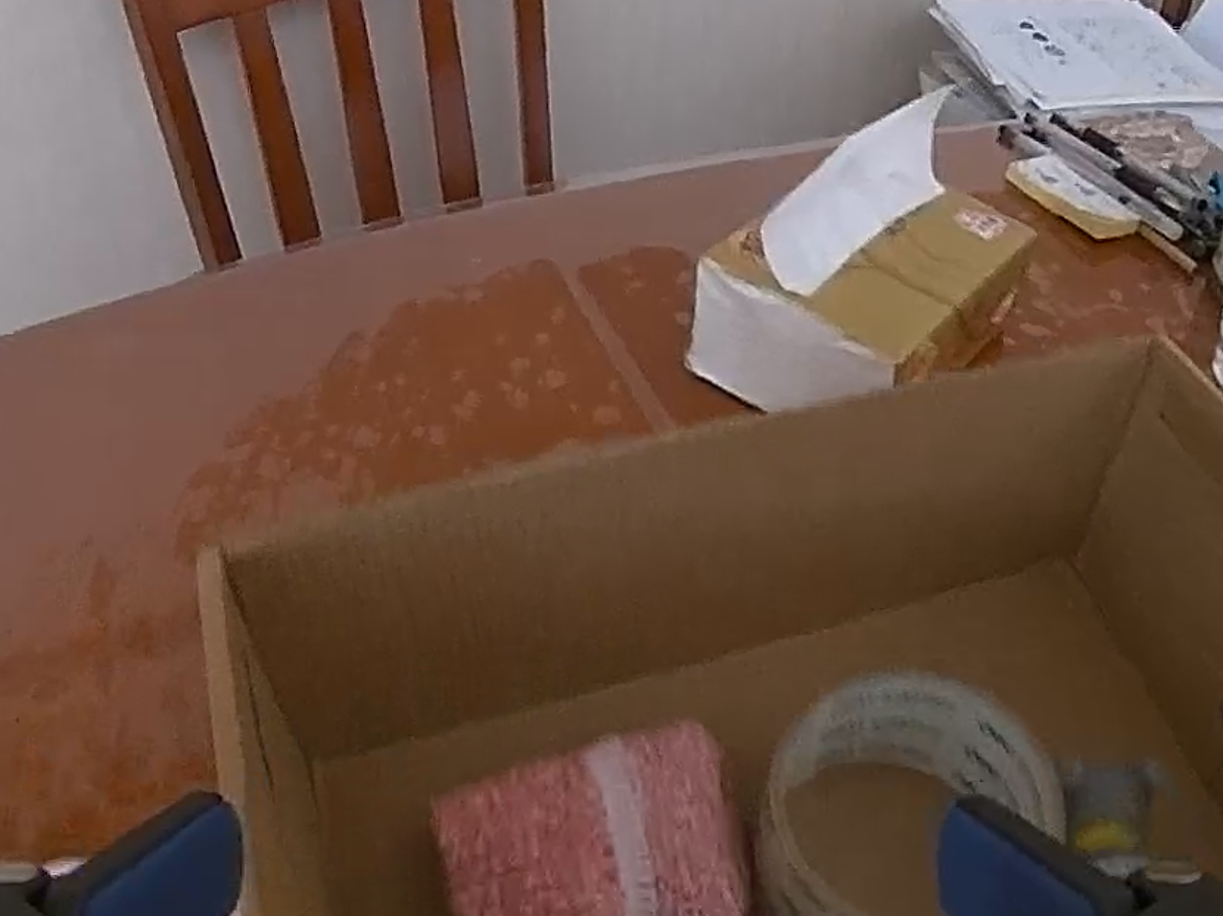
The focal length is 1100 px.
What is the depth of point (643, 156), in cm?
117.6
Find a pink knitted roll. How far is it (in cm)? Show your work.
Location: (582, 862)
Edges: (450, 898), (739, 821)
Apparent size = sqrt((739 - 450)**2 + (898 - 821)**2) = 299 px
Actual size ~ 7.9 cm
Distance = focal length * actual size / apparent size = 1100 * 7.9 / 299 = 29.1 cm
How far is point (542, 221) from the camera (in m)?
0.548
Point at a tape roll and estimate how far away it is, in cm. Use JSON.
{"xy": [917, 723], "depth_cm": 31.3}
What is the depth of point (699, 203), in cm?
55.7
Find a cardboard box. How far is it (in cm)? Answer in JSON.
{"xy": [926, 290], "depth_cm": 40.6}
